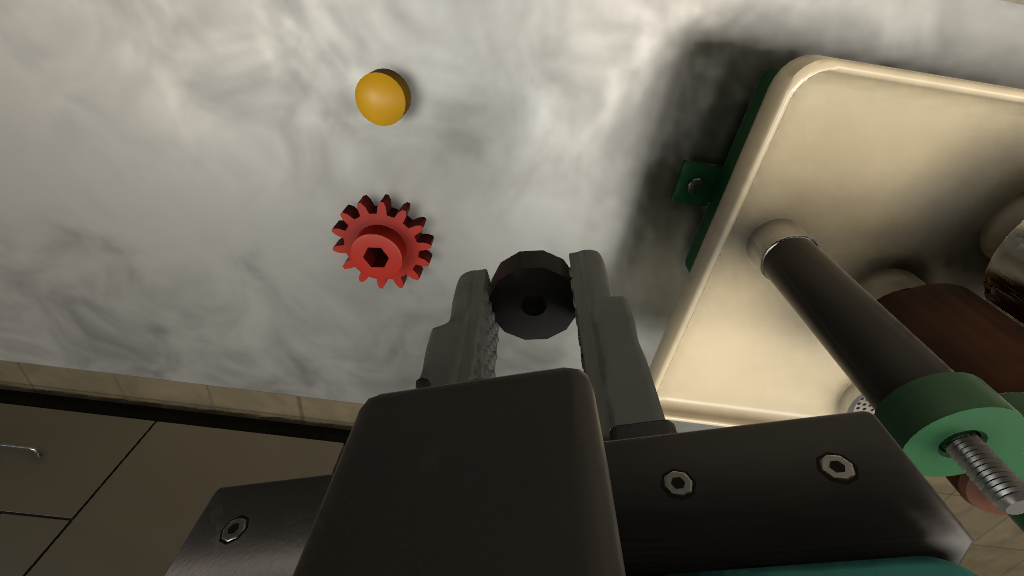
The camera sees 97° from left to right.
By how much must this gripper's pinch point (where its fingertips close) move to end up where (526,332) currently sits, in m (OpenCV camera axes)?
(-0.002, 0.017, -0.002)

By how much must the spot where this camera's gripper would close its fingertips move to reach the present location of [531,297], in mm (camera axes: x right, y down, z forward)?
(0, 5, 3)

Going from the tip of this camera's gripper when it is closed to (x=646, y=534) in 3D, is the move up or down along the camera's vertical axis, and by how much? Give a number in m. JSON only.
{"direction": "down", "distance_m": 0.034}

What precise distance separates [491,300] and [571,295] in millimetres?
26

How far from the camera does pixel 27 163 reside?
0.897 feet

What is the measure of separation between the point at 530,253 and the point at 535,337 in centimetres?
3.0

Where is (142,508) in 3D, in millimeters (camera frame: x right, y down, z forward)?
(-1004, 599, 1236)

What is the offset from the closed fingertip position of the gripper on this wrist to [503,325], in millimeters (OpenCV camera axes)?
(-10, 14, -4)

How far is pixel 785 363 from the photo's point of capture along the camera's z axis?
249mm

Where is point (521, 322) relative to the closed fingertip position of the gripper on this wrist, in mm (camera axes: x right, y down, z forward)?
(-4, 13, -5)

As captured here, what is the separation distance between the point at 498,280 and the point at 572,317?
0.028m

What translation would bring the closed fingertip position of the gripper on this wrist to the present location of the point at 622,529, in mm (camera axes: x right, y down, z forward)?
(7, 34, -98)

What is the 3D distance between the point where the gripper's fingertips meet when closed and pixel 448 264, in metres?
0.153

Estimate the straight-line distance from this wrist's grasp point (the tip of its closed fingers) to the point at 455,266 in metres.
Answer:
0.152

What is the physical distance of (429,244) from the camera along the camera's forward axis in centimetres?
28.1

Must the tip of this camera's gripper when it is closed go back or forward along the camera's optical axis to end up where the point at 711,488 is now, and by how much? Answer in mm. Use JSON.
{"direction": "back", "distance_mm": 96}

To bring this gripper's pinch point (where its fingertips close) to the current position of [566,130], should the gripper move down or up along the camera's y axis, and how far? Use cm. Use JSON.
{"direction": "up", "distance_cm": 8.6}

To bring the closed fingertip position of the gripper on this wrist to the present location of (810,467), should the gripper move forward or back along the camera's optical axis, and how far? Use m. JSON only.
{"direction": "back", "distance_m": 0.097}

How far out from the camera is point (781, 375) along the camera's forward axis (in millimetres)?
254

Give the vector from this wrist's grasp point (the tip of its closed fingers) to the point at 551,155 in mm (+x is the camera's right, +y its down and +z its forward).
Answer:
(15, -74, 101)
